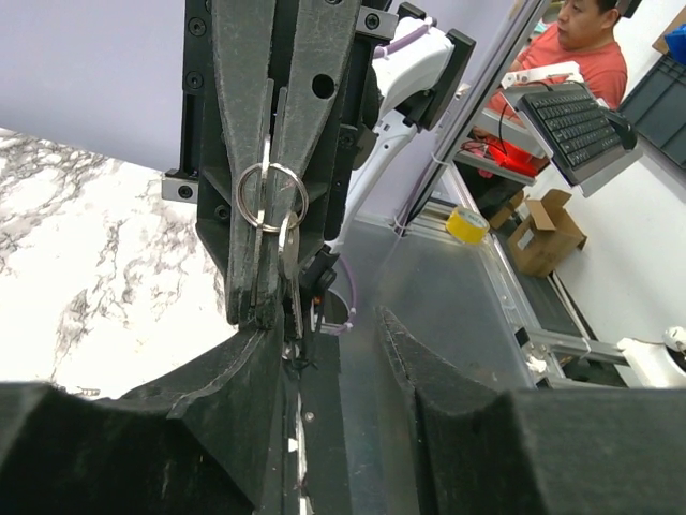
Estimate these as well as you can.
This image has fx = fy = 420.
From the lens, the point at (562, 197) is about two hundred fifty-eight centimetres away.
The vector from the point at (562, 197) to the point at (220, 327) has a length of two hundred fifty-five centimetres.
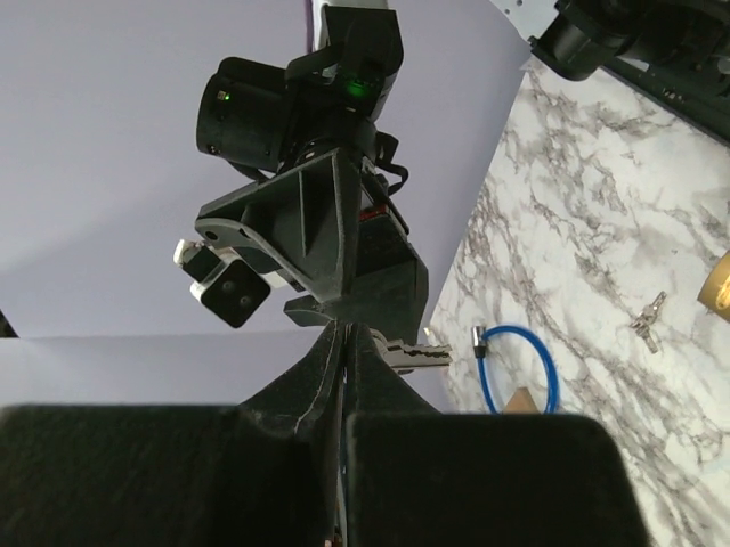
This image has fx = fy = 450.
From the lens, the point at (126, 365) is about ninety-five centimetres away.
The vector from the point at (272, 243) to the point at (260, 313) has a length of eighty-six centimetres.
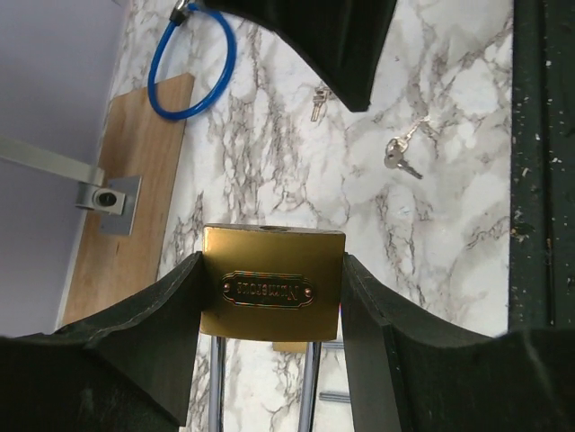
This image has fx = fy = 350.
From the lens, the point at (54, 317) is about sixty-five centimetres away.
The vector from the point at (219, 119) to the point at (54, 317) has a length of forty-nine centimetres.
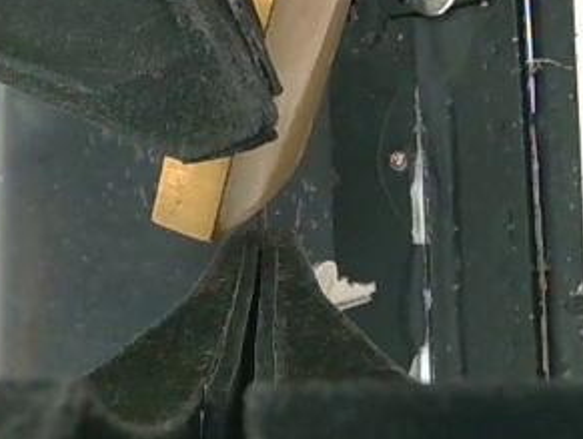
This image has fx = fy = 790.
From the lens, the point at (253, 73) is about eight centimetres away.
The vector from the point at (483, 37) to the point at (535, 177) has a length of eight centimetres.
